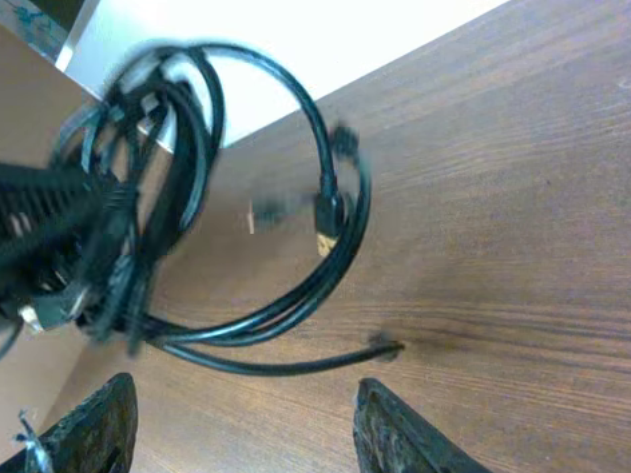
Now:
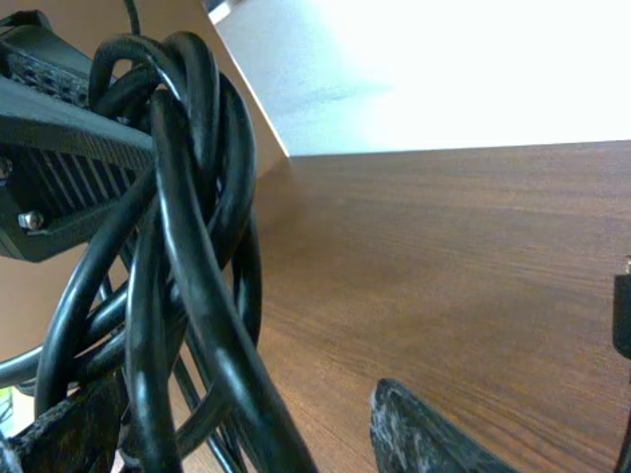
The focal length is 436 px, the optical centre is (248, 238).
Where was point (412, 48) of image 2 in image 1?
[243, 22]
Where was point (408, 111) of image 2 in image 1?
[268, 79]
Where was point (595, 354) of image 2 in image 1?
[483, 227]
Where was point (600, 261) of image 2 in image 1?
[463, 143]
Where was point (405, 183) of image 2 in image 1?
[293, 145]
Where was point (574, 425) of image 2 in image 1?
[486, 297]
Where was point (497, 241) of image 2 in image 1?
[380, 162]
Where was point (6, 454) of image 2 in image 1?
on the gripper
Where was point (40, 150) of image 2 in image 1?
moved
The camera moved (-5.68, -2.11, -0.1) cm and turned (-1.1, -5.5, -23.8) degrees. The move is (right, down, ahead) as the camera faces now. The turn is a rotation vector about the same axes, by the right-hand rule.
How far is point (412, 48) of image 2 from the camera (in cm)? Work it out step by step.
Match in image 1: (243, 22)
Lens distortion: small
Corrected for the turn = (243, 22) rotated by (1.1, 5.5, 23.8) degrees = (375, 34)
Parallax in x = 375 - 412 = -37 px
Pixels from centre = 375 - 248 = 127 px
Depth = (focal length * move right - pixels from centre * move ahead) / parallax = (436 * (-5.68) - 127 * (-0.1)) / (-37) = (-2476.48 - (-12.7)) / (-37) = -2463.78 / (-37) = 66.6 cm
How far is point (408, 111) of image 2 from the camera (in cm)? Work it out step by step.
Match in image 1: (268, 79)
Lens distortion: small
Corrected for the turn = (268, 79) rotated by (1.1, 5.5, 23.8) degrees = (375, 98)
Parallax in x = 375 - 408 = -33 px
Pixels from centre = 375 - 248 = 127 px
Depth = (focal length * move right - pixels from centre * move ahead) / parallax = (436 * (-5.68) - 127 * (-0.1)) / (-33) = (-2476.48 - (-12.7)) / (-33) = -2463.78 / (-33) = 74.7 cm
